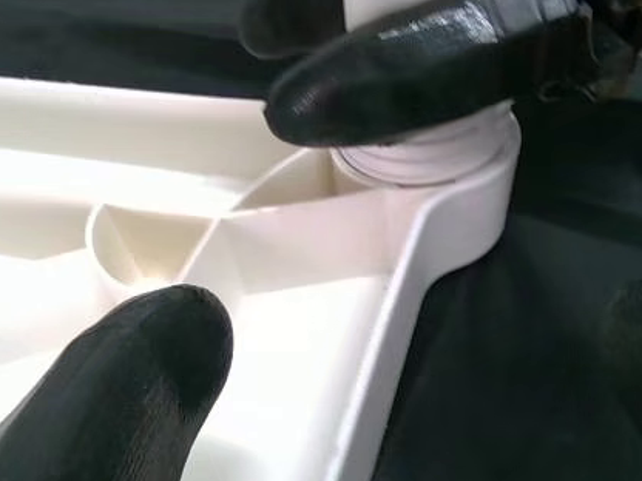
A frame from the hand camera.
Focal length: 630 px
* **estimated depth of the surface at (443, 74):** 13.0 cm
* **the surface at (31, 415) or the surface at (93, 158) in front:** The surface at (31, 415)
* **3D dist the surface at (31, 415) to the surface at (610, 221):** 16.7 cm
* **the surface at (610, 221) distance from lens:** 18.4 cm
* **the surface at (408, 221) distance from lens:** 16.1 cm
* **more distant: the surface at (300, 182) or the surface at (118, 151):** The surface at (118, 151)
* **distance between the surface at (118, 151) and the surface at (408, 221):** 10.6 cm
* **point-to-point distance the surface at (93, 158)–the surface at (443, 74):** 13.4 cm
